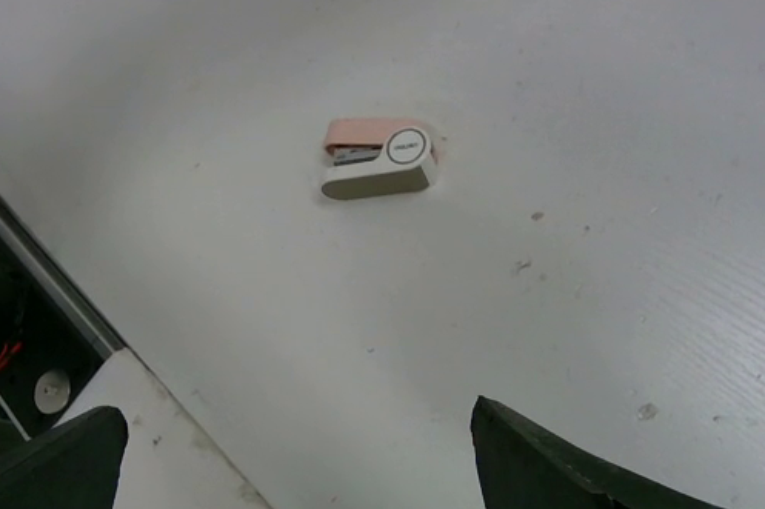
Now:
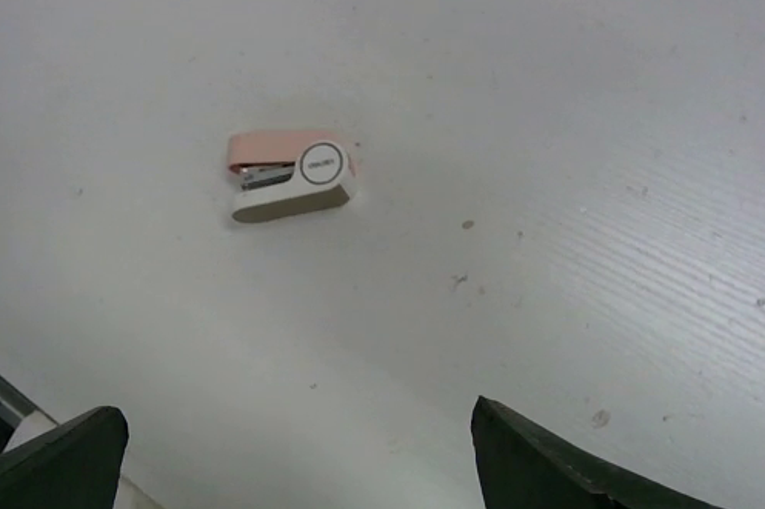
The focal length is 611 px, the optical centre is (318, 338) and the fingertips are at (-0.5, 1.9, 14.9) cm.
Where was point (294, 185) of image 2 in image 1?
[379, 164]
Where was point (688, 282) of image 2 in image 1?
[755, 287]
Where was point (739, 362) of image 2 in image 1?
out of view
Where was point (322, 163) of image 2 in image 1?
[407, 146]
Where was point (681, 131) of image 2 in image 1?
[762, 143]
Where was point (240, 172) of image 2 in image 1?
[334, 153]
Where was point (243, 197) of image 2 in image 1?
[333, 172]
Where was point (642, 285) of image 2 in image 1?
[706, 286]
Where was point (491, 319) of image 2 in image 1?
[548, 305]
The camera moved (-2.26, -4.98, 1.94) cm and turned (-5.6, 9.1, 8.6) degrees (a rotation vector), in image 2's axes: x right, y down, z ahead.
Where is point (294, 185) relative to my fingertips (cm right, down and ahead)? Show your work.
Match in image 1: (379, 164)
Lens distortion: small
Corrected for the turn = (379, 164) rotated by (5.6, -9.1, -8.6) degrees = (250, 97)
Shift in y = 97 - 185 = -88 px
Pixels from centre = 97 - 338 = -241 px
Depth = (focal length * move down - pixels from centre * move ahead) / shift = (611 * (-4.98) - (-241) * 1.94) / (-88) = (-3042.78 - (-467.54)) / (-88) = -2575.24 / (-88) = 29.3 cm
Right of the camera = (x - centre x) * depth / focal length = (294 - 318) * 29.3 / 611 = -1.2 cm
Down from the camera = (y - centre y) * depth / focal length = (185 - 338) * 29.3 / 611 = -7.3 cm
Offset = (right, down, depth) - fingertips = (-1.2, -7.3, 29.3) - (-0.5, 1.9, 14.9) = (-0.7, -9.2, 14.4) cm
Between the fingers? no
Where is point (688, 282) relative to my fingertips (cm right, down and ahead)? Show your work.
Match in image 1: (755, 287)
Lens distortion: small
Corrected for the turn = (755, 287) rotated by (5.6, -9.1, -8.6) degrees = (613, 180)
Shift in y = 180 - 282 = -102 px
Pixels from centre = 180 - 338 = -158 px
Depth = (focal length * move down - pixels from centre * move ahead) / shift = (611 * (-4.98) - (-158) * 1.94) / (-102) = (-3042.78 - (-306.52)) / (-102) = -2736.26 / (-102) = 26.8 cm
Right of the camera ≈ 16.5 cm
Down from the camera ≈ -2.5 cm
Offset = (right, down, depth) - fingertips = (16.5, -2.5, 26.8) - (-0.5, 1.9, 14.9) = (17.0, -4.4, 11.9) cm
Between the fingers? no
